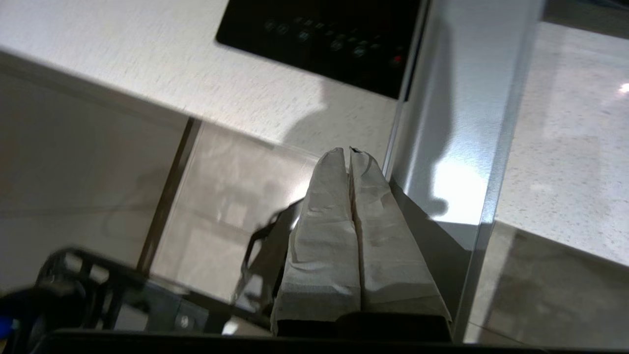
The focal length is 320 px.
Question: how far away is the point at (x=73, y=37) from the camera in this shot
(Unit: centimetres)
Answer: 48 cm

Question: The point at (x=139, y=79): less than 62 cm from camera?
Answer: Yes

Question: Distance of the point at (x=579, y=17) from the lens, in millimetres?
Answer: 317 mm

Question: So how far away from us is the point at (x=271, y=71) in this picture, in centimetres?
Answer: 41 cm

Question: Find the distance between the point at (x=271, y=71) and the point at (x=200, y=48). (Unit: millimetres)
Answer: 111 mm

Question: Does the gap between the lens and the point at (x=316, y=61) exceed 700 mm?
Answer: No

